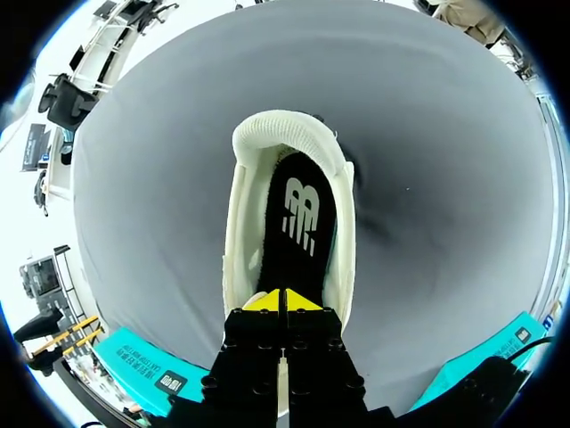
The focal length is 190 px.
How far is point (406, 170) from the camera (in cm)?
15.9
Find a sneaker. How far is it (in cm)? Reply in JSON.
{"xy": [289, 231], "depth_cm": 14.1}
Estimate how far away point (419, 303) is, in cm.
17.0
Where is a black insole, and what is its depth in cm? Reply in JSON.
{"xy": [301, 209], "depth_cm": 14.1}
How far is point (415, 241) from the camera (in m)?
0.17
